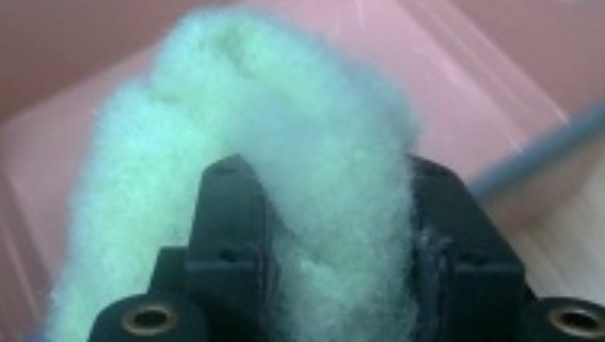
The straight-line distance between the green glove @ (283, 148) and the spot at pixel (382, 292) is 2.2 centimetres.
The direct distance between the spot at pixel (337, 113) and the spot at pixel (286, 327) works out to 2.8 centimetres.
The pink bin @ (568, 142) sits 20.4 centimetres from the camera.
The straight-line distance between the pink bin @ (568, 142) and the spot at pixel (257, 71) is 13.8 centimetres.
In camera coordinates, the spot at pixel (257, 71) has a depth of 9.2 centimetres.
